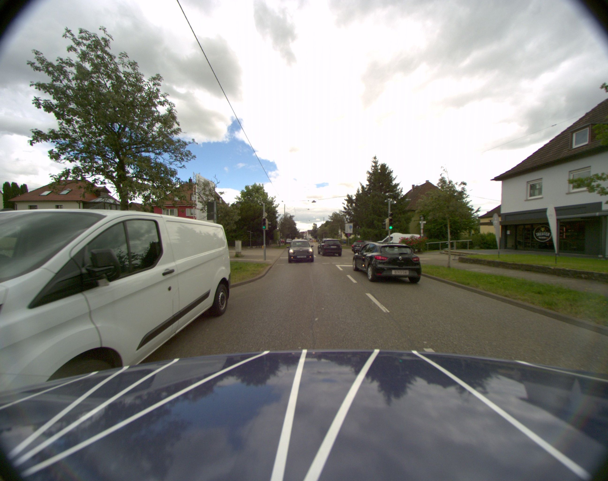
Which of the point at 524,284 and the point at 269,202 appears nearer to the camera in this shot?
the point at 524,284

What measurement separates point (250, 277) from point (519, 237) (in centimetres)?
2315

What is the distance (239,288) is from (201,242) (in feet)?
12.6

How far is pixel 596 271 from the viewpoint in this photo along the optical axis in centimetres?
751

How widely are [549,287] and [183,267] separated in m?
10.3

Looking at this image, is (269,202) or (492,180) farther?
(269,202)

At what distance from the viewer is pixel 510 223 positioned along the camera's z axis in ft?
55.3

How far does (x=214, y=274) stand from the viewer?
421 centimetres

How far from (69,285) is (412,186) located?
5004 cm

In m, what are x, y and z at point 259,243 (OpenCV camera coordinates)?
(-7.70, 0.05, 36.16)

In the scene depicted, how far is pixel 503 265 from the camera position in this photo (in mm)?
9978

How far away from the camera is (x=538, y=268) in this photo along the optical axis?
8740 millimetres

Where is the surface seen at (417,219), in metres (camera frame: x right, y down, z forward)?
(18.67, -3.82, 35.51)

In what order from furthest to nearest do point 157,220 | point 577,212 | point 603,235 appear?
point 157,220 > point 577,212 > point 603,235

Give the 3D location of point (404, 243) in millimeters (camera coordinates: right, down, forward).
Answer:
(9751, 67, 20923)

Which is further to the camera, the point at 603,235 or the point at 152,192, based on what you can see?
the point at 603,235

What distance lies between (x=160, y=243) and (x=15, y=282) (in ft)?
4.45

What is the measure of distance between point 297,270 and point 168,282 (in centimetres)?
897

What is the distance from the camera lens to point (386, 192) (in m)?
33.4

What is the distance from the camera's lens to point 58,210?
3794 centimetres

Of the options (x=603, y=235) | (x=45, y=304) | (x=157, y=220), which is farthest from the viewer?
(x=157, y=220)

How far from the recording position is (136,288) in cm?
226

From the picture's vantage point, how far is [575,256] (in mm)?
13256
